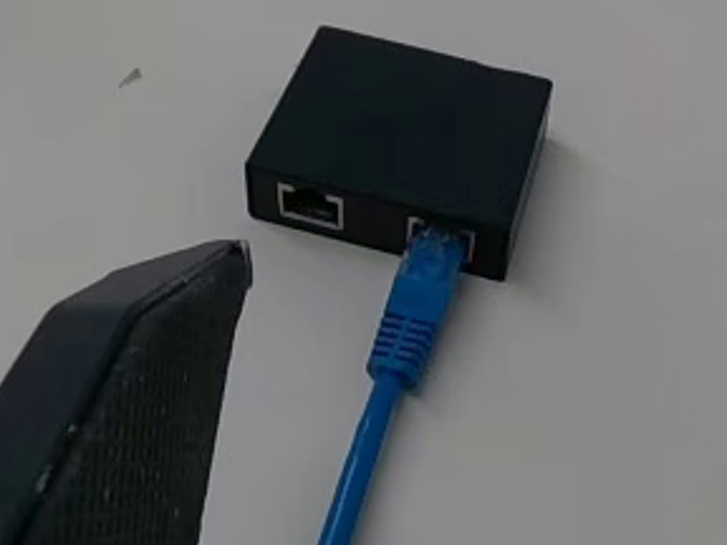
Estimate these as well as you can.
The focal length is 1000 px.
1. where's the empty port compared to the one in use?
to the left of it
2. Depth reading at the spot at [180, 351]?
8.6 cm
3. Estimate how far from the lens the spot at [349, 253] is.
20.8 cm
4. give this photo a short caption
network cable plugged into a black box
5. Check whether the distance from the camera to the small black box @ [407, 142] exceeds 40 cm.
No
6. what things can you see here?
a black box with two ports, a blue ethernet cable, and a dark gripper finger on a pale surface.
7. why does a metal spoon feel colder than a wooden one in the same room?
metal conducts heat away from your hand faster than wood does.
